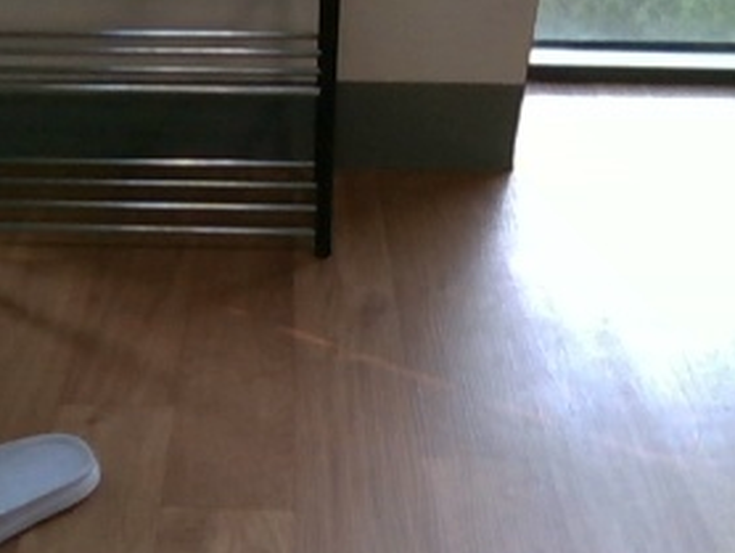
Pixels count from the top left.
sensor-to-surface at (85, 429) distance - 0.90 m
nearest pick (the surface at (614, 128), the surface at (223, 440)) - the surface at (223, 440)
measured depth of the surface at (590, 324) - 1.11 m
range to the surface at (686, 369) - 1.05 m
